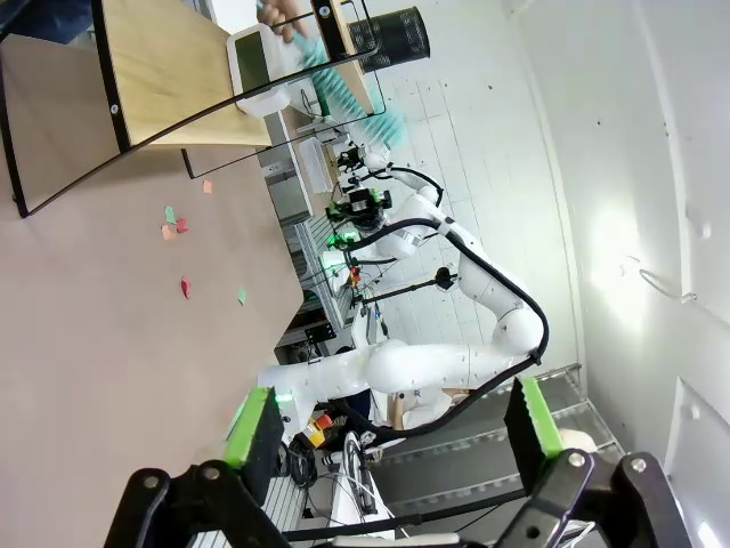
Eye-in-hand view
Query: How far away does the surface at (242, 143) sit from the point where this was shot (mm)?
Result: About 520 millimetres.
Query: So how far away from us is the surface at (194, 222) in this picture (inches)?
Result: About 25.9 inches.
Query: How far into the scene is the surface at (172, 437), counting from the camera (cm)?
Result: About 45.2 centimetres.
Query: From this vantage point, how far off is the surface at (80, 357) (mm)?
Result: About 343 millimetres.
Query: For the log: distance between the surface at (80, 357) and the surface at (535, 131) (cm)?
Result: About 378.6 centimetres.
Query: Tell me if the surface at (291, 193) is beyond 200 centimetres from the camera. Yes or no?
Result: Yes.
